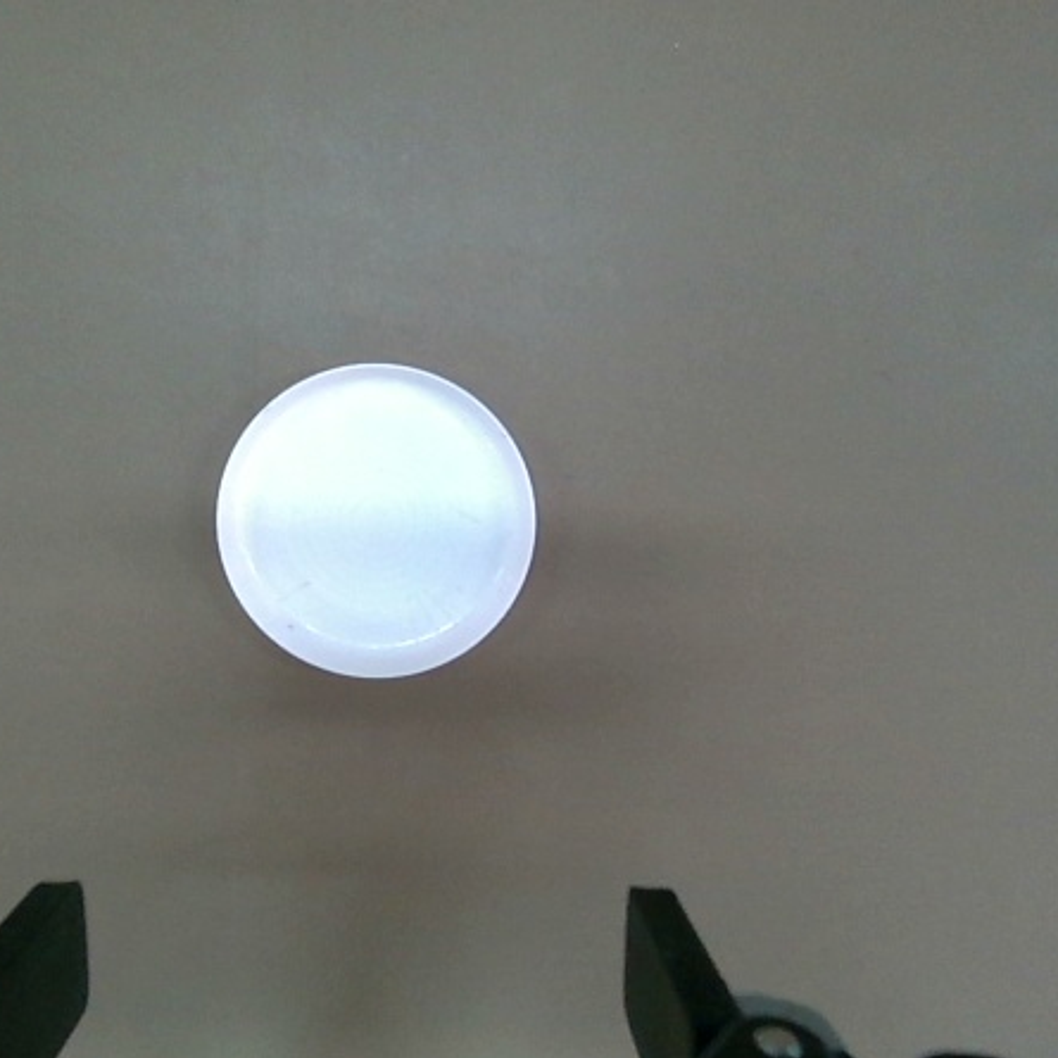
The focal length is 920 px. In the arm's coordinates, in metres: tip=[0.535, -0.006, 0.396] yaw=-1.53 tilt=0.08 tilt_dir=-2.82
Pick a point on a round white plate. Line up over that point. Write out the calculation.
Round white plate: pixel (376, 517)
Going straight down, the gripper lands at: (387, 549)
Error right in the image ≈ -0.006 m
Error up in the image ≈ 0.019 m
Image right, in the arm's axes = (cos(yaw), sin(yaw)) = (cos(-1.53), sin(-1.53)) = (0.041, -0.999)
Image up, in the arm's axes = (-sin(yaw), cos(yaw)) = (0.999, 0.041)
Move = error right · image right + error up · image up = -0.006 · (0.041, -0.999) + 0.019 · (0.999, 0.041) = (0.019, 0.007) m
New position = tip + move = (0.535, -0.006) + (0.019, 0.007) = (0.554, 0.001) m
Length of the move = √(0.019² + 0.007²) = 0.02025 m
Lined up already (within 0.02 m)? 0.02025 ≥ 0.02, so no
